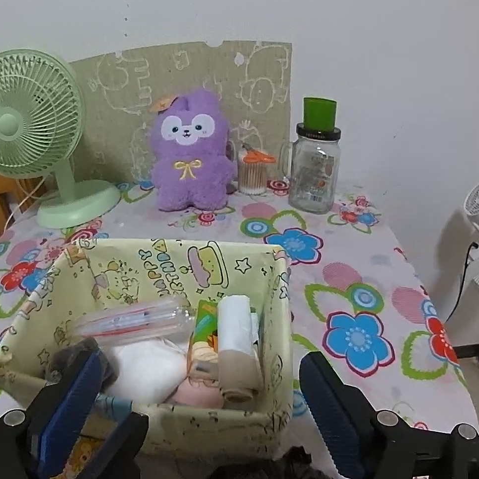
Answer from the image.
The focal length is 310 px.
The distance from the camera to the pale yellow fabric basket is 23 centimetres.
The distance from the camera to the white roll is 23 centimetres.
The distance from the camera to the purple plush is 47 centimetres.
The distance from the camera to the green desk fan is 34 centimetres.
To fit around the purple plush, the fingers should spread 12 centimetres.
